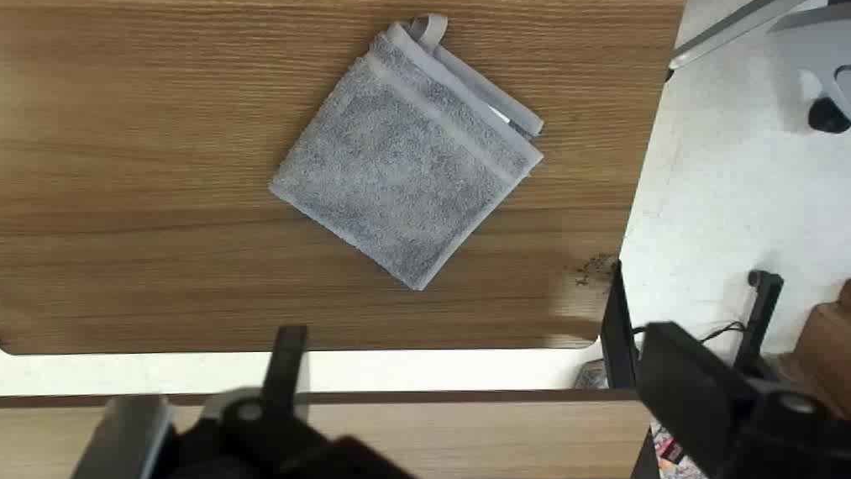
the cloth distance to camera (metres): 0.53
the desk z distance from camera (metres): 0.54
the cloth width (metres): 0.17
